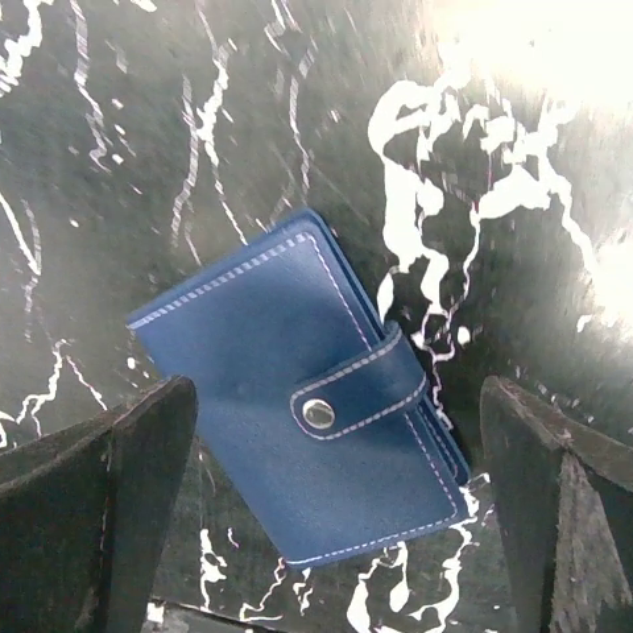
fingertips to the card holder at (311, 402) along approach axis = 1 cm.
